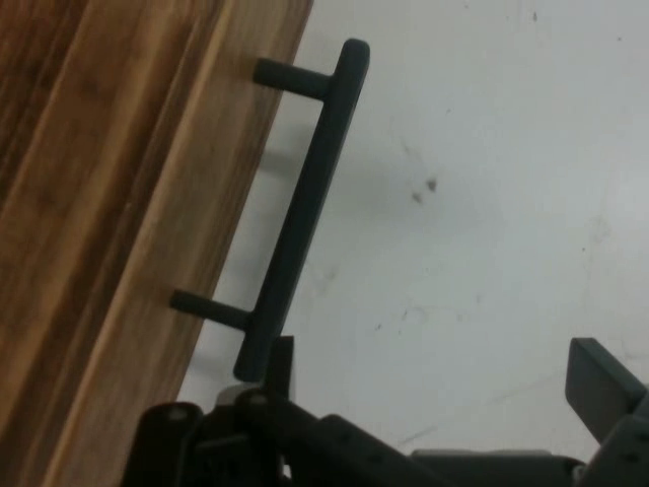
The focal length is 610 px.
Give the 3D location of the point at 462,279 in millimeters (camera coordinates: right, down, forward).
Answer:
(80, 21, 357)

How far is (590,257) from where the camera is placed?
1.156 ft

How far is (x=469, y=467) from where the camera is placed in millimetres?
107

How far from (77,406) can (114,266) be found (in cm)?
5.4

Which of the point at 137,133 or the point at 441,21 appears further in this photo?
the point at 441,21

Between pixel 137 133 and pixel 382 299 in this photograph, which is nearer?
pixel 137 133

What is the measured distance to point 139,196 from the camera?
24.3 centimetres

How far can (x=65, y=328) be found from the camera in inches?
9.11

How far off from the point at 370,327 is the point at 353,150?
109mm

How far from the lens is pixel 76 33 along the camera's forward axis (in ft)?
0.828

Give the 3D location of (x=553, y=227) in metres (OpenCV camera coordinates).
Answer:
(0.132, -0.009, 0.358)

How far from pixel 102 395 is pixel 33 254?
0.063 m

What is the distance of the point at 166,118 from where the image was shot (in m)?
0.248

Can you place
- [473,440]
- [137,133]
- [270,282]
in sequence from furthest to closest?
[473,440] → [270,282] → [137,133]

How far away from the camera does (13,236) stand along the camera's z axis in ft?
0.779

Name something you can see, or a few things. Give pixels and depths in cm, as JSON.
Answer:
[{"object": "black bar handle", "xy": [304, 203], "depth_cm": 29.7}]

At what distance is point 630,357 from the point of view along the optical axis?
0.340 meters

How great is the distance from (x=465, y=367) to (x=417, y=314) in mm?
40
